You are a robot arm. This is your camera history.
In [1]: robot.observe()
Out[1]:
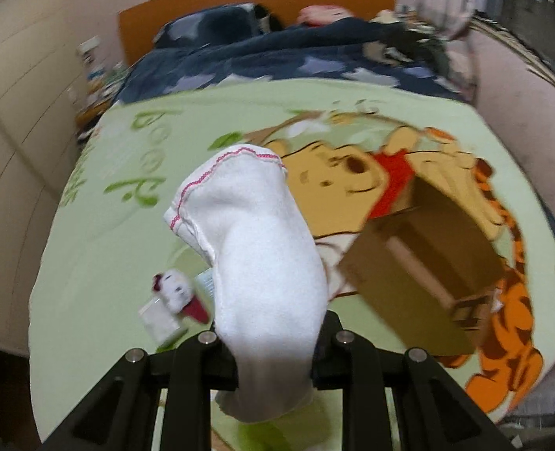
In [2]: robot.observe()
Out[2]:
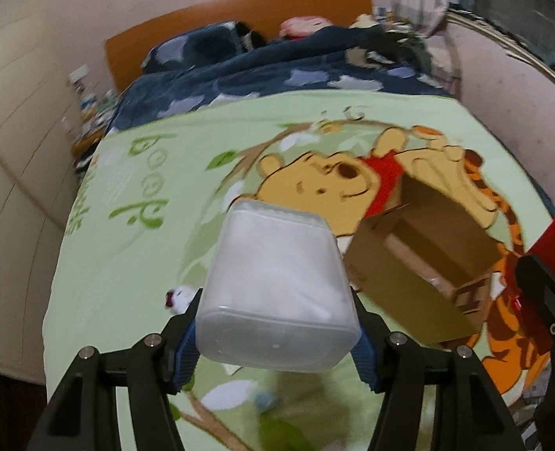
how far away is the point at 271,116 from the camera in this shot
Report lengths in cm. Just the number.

74

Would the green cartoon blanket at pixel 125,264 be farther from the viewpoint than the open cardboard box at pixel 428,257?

Yes.

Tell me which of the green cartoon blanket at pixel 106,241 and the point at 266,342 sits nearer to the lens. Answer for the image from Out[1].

point at 266,342

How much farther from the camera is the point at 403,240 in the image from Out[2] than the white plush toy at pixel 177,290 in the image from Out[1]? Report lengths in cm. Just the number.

9

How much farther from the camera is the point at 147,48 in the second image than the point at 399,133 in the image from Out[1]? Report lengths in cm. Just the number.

48

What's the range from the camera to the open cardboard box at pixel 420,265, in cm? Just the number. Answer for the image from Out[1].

41

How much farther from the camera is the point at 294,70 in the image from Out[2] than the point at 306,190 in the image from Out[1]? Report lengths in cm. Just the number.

48

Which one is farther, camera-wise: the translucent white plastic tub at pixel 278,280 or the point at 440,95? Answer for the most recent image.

point at 440,95

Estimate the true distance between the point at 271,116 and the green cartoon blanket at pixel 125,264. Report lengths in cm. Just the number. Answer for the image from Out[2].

62

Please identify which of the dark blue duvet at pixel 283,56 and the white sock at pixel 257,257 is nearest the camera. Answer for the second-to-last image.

white sock

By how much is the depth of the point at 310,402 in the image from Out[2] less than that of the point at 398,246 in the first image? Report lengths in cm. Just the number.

12

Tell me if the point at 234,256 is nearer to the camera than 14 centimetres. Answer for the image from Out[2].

Yes.

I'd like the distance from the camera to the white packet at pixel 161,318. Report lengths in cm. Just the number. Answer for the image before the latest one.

35

